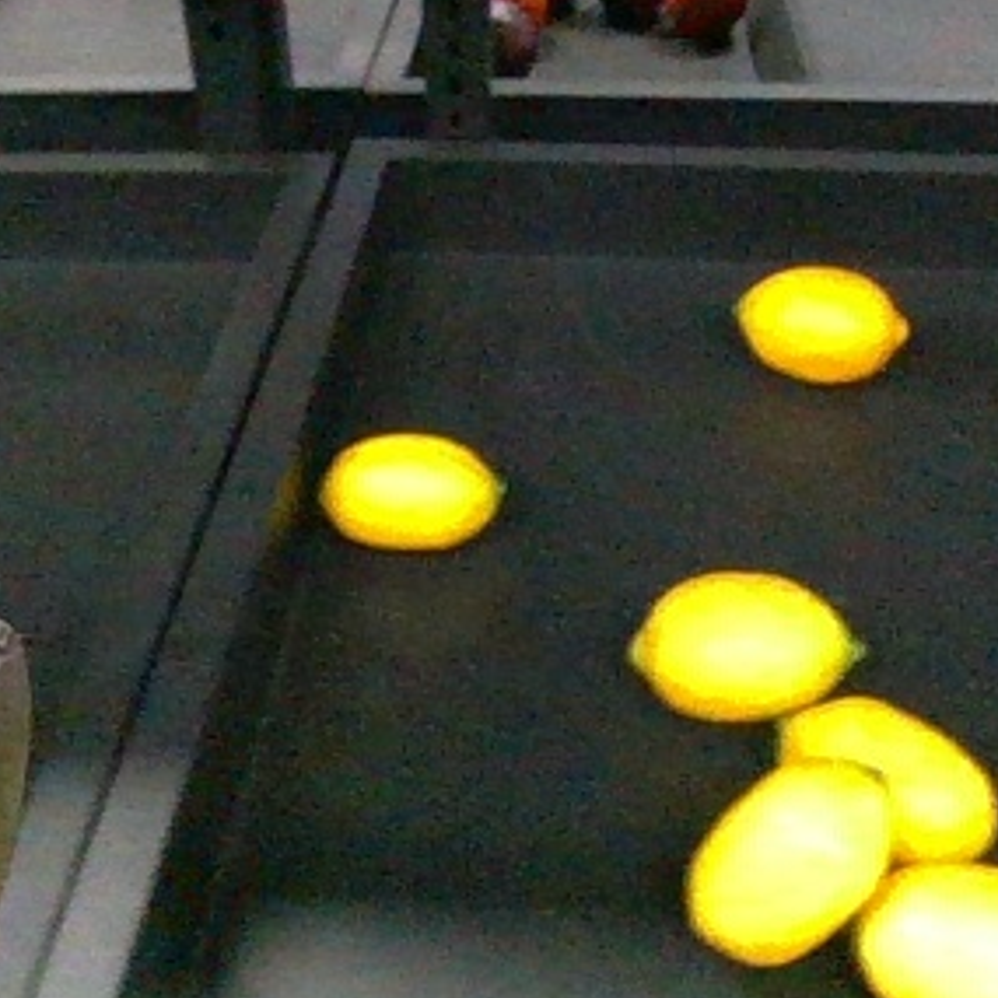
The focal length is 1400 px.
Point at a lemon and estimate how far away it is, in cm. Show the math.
Position in the image: (744, 646)
Edges: (632, 646), (859, 646)
Span in the image = 859 − 632 = 227 px
Actual span ≈ 9.8 cm
Distance = focal length × actual span ÷ span in the image = 1400 × 9.8 ÷ 227 = 60.4 cm
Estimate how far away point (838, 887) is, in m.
0.49
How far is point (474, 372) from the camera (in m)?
0.84
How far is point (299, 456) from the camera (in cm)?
67.4
